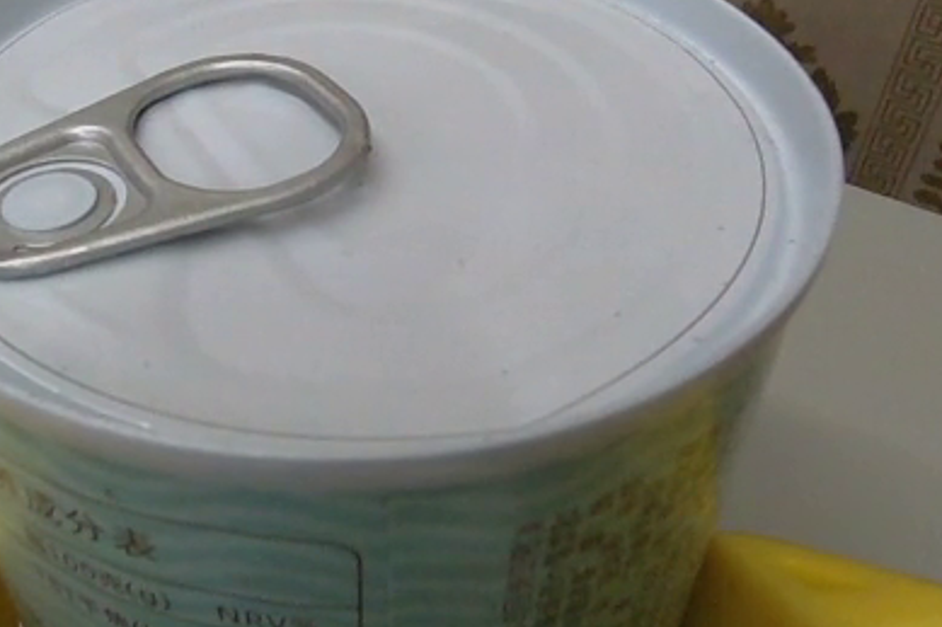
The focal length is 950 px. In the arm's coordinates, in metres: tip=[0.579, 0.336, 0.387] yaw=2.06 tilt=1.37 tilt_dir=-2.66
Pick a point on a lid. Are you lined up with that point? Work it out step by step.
Lid: at (596, 194)
Spot straight below the gripper: (348, 584)
Offset right in the picture ≈ 0.017 m
Offset up in the picture ≈ 0.001 m
Picture right, in the arm's axes = (cos(yaw), sin(yaw)) = (cos(2.06), sin(2.06)) = (-0.470, 0.883)
Picture up, in the arm's axes = (-sin(yaw), cos(yaw)) = (-0.883, -0.470)
Move = offset right × picture right + offset up × picture up = 0.017 × (-0.470, 0.883) + 0.001 × (-0.883, -0.470) = (-0.009, 0.015) m
New position = tip + move = (0.579, 0.336) + (-0.009, 0.015) = (0.570, 0.351) m
Length of the move = √((-0.009)² + 0.015²) = 0.017 m
Lined up (within 0.02 m)? 0.017 < 0.02, so yes
